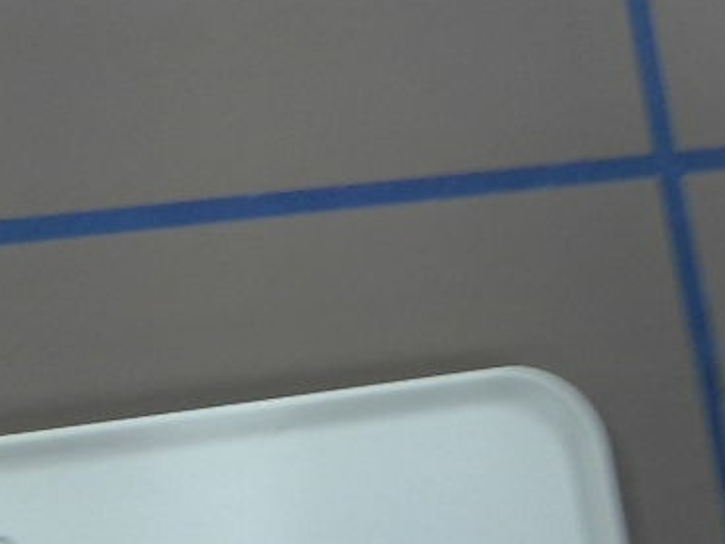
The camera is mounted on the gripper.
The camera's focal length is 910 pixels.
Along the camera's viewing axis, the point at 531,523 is thirty-five centimetres out.
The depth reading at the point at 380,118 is thirty-six centimetres.
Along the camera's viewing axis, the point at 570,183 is thirty-six centimetres out.
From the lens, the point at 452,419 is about thirty-five centimetres away.
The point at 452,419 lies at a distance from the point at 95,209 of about sixteen centimetres.
